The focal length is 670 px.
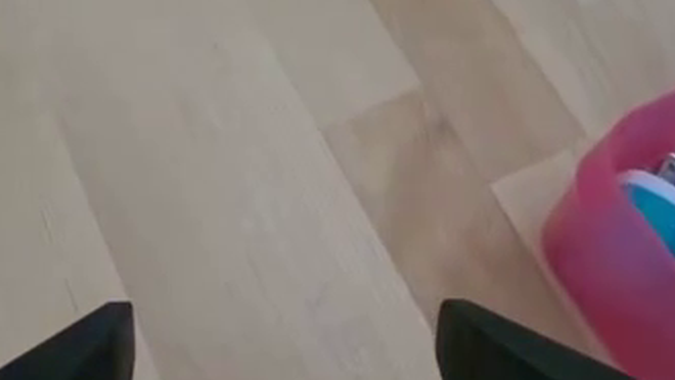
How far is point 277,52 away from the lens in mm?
277

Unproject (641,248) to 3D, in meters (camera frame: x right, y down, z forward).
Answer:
(0.083, 0.017, 0.199)

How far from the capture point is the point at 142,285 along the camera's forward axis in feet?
0.763

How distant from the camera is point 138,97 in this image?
0.261m

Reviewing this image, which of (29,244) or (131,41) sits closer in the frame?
(29,244)

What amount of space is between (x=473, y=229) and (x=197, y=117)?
114mm

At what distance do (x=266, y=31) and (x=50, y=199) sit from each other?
0.113 meters

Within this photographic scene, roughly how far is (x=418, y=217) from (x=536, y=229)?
44 mm

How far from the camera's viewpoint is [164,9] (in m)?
0.279

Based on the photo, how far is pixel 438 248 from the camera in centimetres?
25.4

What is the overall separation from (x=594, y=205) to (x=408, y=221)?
67 mm

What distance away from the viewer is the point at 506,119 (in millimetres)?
279

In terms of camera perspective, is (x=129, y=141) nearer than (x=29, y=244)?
No

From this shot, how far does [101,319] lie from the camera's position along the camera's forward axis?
0.093 meters

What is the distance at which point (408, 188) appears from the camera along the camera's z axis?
261 millimetres

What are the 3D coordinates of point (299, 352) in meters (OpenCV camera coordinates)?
(-0.014, 0.057, 0.231)

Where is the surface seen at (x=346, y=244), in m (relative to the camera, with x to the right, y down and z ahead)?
(0.003, 0.020, 0.249)

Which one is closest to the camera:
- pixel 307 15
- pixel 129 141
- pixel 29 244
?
pixel 29 244

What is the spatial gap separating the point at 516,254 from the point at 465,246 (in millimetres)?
19

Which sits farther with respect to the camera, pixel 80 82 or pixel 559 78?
pixel 559 78

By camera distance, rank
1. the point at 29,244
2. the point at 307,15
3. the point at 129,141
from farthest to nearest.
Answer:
the point at 307,15
the point at 129,141
the point at 29,244

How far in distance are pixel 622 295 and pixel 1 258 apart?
211 mm

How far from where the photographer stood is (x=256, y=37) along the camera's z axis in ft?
0.915
